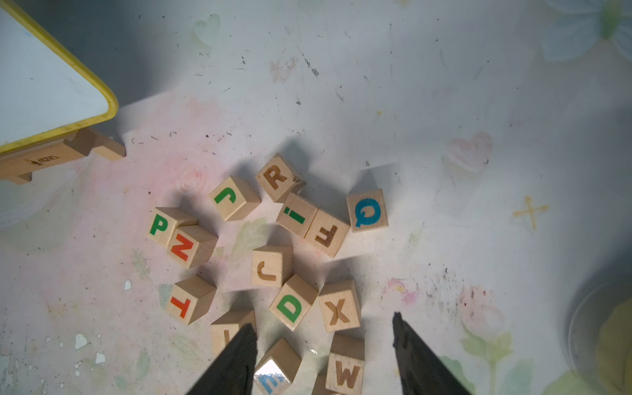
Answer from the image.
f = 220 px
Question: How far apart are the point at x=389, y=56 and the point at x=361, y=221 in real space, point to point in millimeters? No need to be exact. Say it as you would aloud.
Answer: One hundred forty-nine millimetres.

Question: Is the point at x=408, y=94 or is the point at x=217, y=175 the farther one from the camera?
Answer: The point at x=217, y=175.

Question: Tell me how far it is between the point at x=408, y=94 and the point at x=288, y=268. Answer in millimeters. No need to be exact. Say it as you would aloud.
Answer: One hundred eighty-eight millimetres.

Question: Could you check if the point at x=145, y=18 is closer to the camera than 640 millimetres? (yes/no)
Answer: Yes.

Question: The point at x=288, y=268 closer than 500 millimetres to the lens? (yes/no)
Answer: Yes.

